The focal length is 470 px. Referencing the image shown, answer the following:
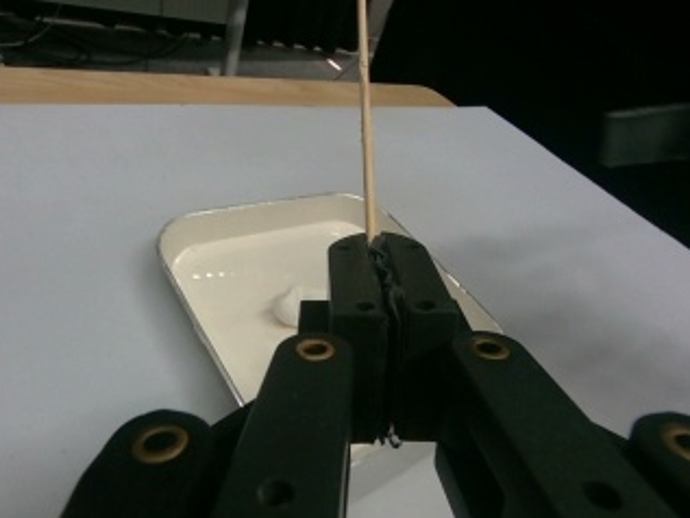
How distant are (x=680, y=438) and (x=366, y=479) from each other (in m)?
0.151

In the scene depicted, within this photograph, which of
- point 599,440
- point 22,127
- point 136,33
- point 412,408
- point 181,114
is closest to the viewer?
point 599,440

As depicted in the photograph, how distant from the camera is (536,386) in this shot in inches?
2.56

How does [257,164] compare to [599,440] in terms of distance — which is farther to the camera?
[257,164]

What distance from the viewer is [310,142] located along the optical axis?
387mm

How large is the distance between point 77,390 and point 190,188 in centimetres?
15.0

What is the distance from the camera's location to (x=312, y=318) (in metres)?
0.087

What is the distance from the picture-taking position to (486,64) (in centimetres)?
99.0

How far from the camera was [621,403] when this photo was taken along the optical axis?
276 millimetres

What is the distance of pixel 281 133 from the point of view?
382 mm

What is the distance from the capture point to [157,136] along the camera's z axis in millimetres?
324

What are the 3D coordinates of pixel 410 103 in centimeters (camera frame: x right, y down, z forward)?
(7.7, -18.4, 56.1)

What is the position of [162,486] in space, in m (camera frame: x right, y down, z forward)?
(-0.020, 0.025, 0.051)

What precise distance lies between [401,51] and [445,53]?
0.146m

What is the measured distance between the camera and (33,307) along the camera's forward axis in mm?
197

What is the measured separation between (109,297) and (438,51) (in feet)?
3.429

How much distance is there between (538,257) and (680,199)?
544mm

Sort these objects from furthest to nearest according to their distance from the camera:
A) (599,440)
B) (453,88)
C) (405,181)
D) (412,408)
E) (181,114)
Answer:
1. (453,88)
2. (405,181)
3. (181,114)
4. (412,408)
5. (599,440)

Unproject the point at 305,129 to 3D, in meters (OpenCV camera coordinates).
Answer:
(-0.034, -0.110, 0.402)

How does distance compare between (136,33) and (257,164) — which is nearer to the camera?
(257,164)

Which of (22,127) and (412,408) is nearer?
(412,408)

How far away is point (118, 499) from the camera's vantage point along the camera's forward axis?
0.160 feet

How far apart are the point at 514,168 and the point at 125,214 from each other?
38.1cm
